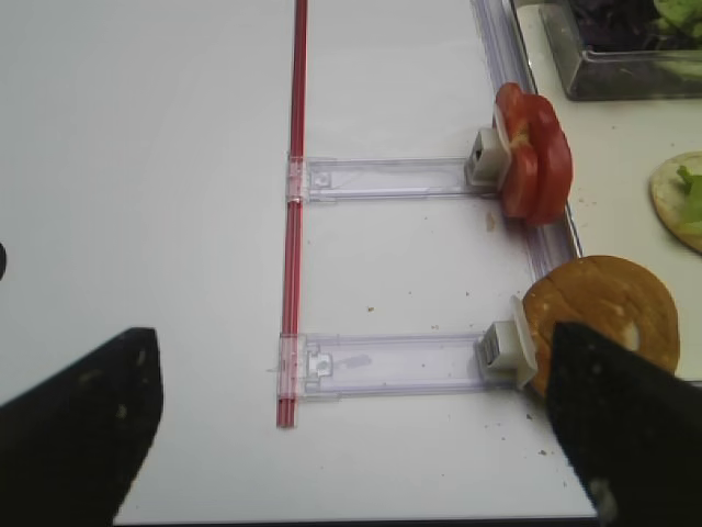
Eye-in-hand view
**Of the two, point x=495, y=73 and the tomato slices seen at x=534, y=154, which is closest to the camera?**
The tomato slices seen at x=534, y=154 is closest.

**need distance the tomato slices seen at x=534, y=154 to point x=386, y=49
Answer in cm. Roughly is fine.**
Just about 19 cm.

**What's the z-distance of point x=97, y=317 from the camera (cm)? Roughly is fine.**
The depth is 35 cm.

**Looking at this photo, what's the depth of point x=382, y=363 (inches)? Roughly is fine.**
Close to 13 in.

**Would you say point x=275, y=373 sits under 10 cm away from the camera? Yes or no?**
No.

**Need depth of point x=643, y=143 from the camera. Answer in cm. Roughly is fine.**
41 cm or so.

